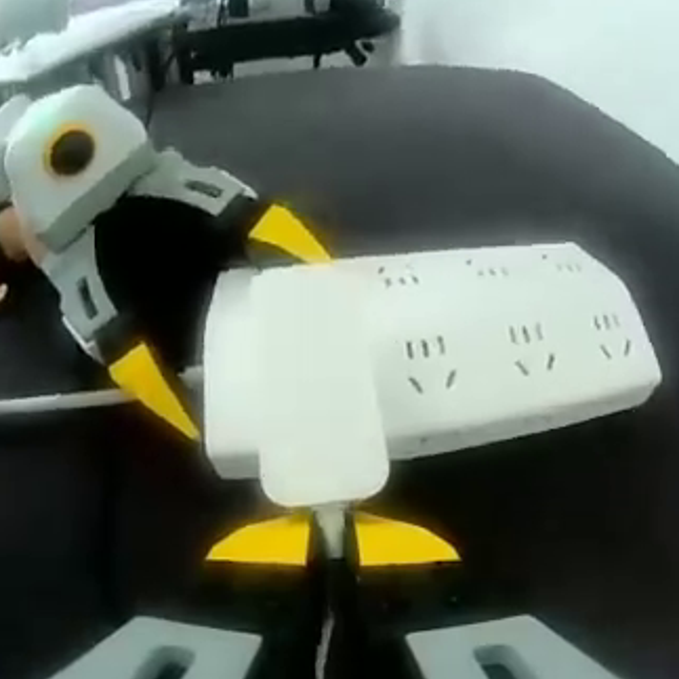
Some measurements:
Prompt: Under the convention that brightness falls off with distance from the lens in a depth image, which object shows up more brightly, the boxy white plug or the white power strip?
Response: The boxy white plug

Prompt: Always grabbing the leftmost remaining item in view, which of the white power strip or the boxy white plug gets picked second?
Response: The white power strip

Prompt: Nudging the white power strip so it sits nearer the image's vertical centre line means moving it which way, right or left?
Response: Left

